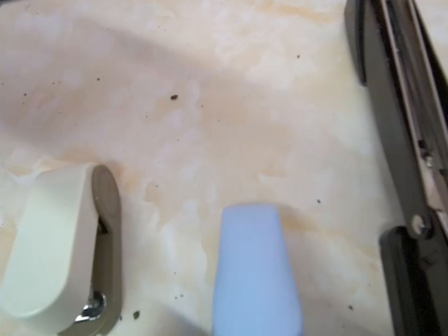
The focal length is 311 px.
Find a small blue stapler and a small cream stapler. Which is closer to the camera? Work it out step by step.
Small blue stapler: pixel (256, 311), depth ~ 8.0 cm
Small cream stapler: pixel (65, 248), depth ~ 10.1 cm
Depths: 8.0 < 10.1
Closer: small blue stapler
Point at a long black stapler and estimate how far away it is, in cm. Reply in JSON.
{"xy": [430, 152], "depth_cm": 11.0}
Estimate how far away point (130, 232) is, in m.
0.141
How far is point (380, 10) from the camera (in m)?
0.147
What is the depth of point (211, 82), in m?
0.178
